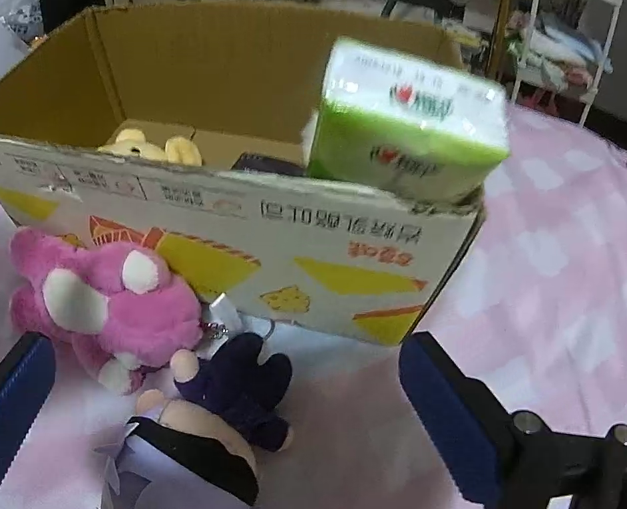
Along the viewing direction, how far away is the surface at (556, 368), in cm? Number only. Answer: 20.8
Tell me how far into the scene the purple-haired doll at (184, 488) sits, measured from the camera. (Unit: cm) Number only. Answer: 12.8
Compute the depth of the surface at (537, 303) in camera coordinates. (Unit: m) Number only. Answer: 0.232
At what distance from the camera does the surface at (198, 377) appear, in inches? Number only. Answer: 6.5
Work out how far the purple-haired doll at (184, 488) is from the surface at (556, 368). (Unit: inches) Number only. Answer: 8.2
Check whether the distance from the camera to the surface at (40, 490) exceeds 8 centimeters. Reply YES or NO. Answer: YES
